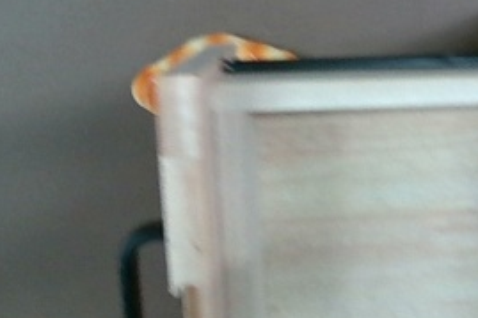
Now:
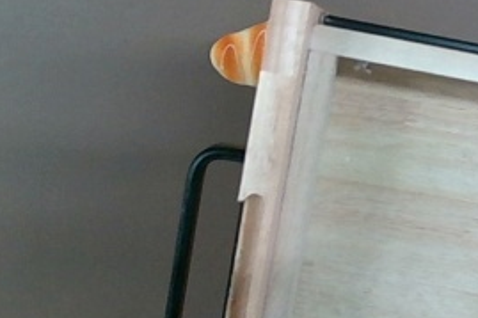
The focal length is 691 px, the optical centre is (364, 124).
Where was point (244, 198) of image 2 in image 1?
[177, 291]
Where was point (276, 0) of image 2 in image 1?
[159, 80]
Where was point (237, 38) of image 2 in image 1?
[155, 71]
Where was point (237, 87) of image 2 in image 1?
hidden
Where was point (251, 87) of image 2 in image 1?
hidden
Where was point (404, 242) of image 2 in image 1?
[366, 266]
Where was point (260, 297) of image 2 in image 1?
out of view
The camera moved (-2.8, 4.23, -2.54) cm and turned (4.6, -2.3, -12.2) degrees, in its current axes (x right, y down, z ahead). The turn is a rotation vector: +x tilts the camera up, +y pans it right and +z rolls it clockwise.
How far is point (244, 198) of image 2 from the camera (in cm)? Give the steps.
Same point in image 1: (177, 291)
Lens distortion: small
Without the rotation = (177, 291) rotated by (-4.6, 2.3, 12.2) degrees = (166, 307)
Disparity in y = 307 - 198 = 109 px
Pixels from centre = 307 - 124 = 183 px
Depth = (focal length * move down - pixels from centre * move ahead) / disparity = (691 * 4.23 - 183 * (-2.54)) / 109 = (2922.93 - (-464.82)) / 109 = 3387.75 / 109 = 31.1 cm
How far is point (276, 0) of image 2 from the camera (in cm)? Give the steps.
Same point in image 1: (159, 80)
Lens distortion: small
Without the rotation = (159, 80) rotated by (-4.6, 2.3, 12.2) degrees = (197, 97)
Disparity in y = 97 - 0 = 97 px
Pixels from centre = 97 - 124 = -27 px
Depth = (focal length * move down - pixels from centre * move ahead) / disparity = (691 * 4.23 - (-27) * (-2.54)) / 97 = (2922.93 - 68.58) / 97 = 2854.35 / 97 = 29.4 cm
